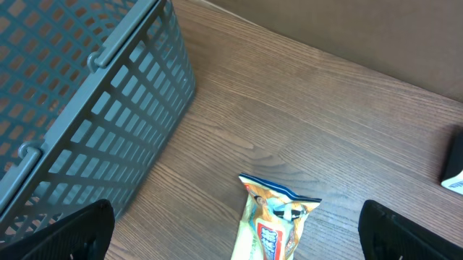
Query: Exercise: find the lateral displacement from the fingertips to the packet at x=277, y=209.
Result: Right 77 mm.
Query: would 100 mm of forward travel leave the gripper short of the packet at x=277, y=209
Return a boolean.
Result: True
